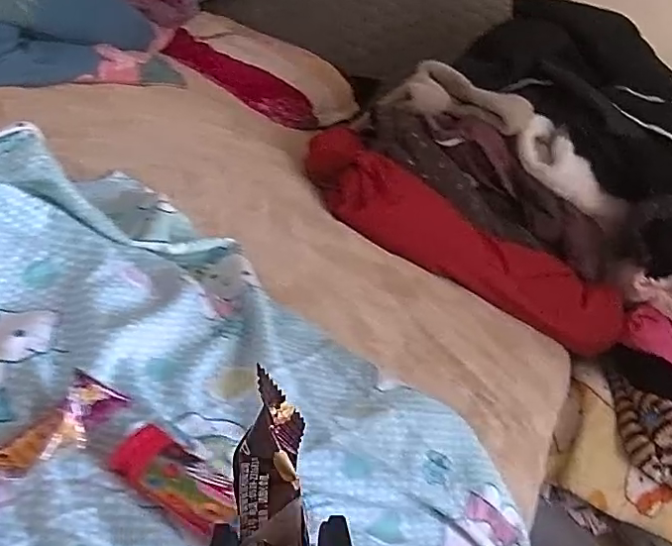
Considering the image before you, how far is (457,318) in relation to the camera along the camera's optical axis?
0.738 metres

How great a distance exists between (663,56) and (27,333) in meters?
1.709

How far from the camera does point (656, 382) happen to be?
2.852 ft

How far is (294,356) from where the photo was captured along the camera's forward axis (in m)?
0.438

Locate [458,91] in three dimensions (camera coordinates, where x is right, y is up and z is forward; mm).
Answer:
(207, 310, 985)

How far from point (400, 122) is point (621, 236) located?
1.364ft

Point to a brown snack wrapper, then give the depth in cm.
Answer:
(272,523), 11.1 cm

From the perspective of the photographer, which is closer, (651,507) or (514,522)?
(514,522)

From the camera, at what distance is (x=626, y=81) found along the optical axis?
1.042 meters

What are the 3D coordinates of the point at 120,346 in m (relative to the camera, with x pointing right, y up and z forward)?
(-0.123, -0.040, 0.334)

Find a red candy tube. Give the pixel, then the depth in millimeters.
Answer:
[172,479], 266 millimeters

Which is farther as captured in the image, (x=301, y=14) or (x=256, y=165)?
(x=301, y=14)

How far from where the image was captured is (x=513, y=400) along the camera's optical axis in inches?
24.35

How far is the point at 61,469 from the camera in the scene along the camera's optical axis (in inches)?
10.08

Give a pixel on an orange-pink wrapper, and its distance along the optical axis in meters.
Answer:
(44, 438), 0.252 meters

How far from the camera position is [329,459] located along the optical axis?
0.355m

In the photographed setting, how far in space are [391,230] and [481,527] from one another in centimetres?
48.8

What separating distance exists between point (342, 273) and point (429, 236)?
7.94 inches

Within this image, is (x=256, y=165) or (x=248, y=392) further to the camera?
(x=256, y=165)

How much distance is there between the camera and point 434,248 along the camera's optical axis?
82.8cm
